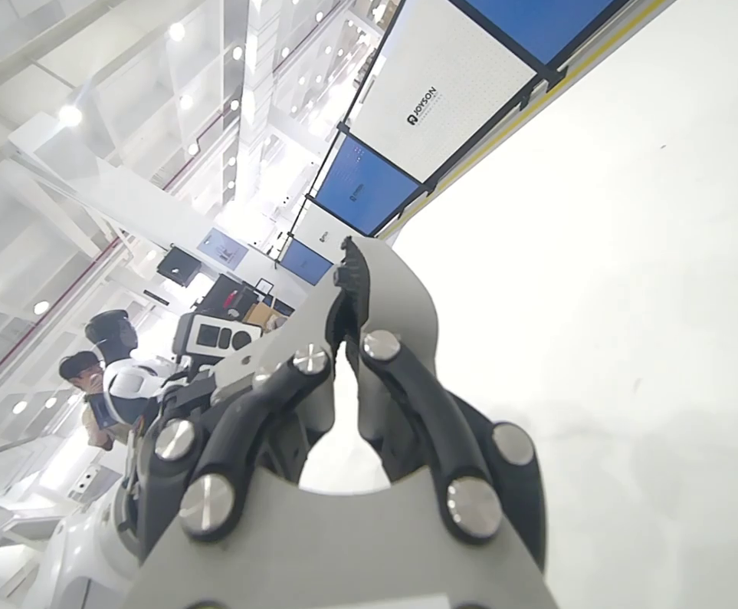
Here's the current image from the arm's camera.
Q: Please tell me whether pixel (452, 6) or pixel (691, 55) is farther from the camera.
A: pixel (452, 6)
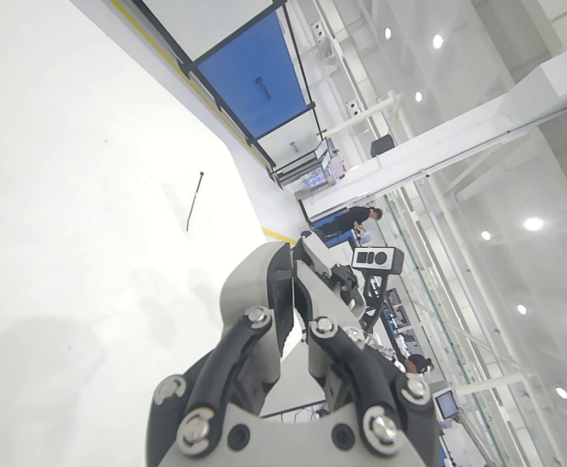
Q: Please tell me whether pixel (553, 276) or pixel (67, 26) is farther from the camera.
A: pixel (553, 276)
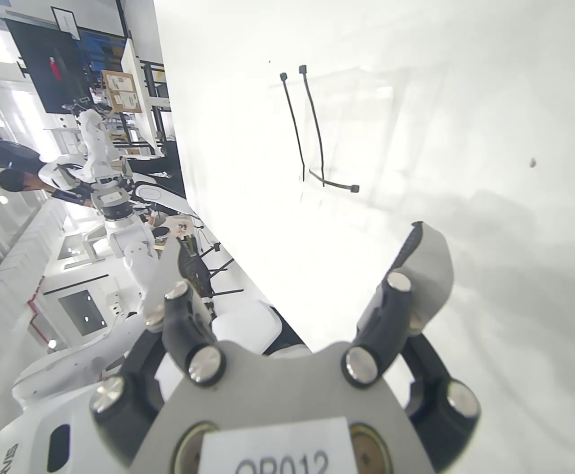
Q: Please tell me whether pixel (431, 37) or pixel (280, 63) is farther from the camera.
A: pixel (280, 63)
